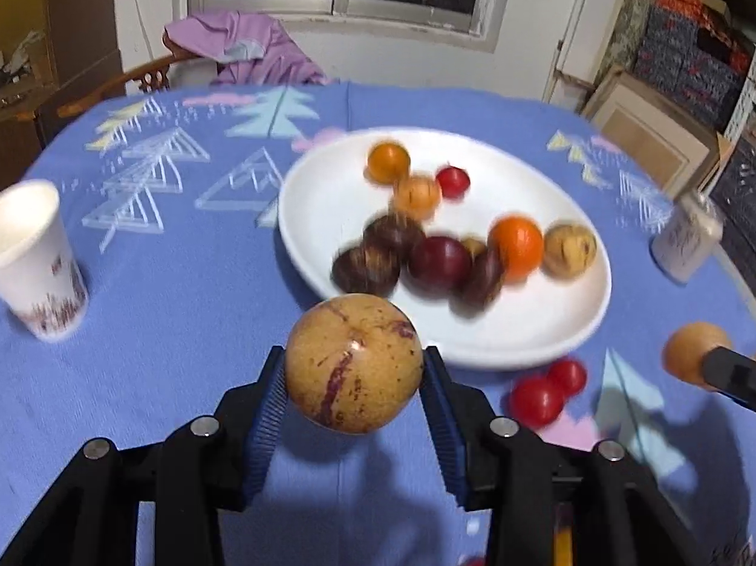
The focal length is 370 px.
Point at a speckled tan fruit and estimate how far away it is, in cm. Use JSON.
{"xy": [353, 353], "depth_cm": 10.0}
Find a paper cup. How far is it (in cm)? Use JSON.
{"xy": [37, 288], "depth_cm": 15.4}
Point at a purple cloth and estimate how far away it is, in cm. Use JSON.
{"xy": [256, 48], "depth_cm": 83.9}
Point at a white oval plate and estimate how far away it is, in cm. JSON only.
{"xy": [534, 324], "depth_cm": 22.9}
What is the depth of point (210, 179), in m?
0.316
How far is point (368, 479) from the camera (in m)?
0.161
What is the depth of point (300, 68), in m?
0.812
